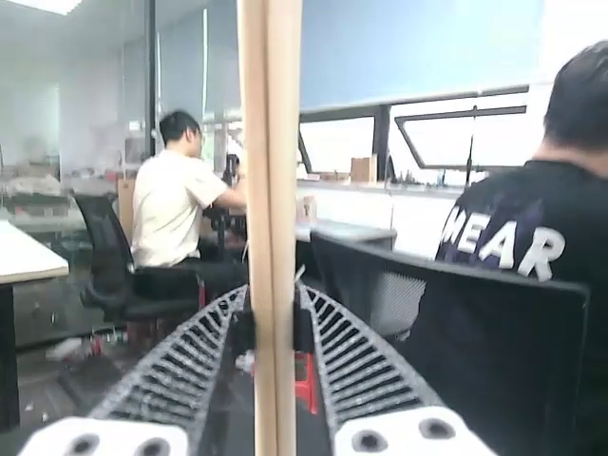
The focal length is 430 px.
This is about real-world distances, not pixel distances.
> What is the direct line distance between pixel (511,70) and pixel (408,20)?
About 72 centimetres
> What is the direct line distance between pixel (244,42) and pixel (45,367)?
About 230 centimetres
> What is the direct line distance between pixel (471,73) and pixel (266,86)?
About 261 centimetres
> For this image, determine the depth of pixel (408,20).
About 261 centimetres
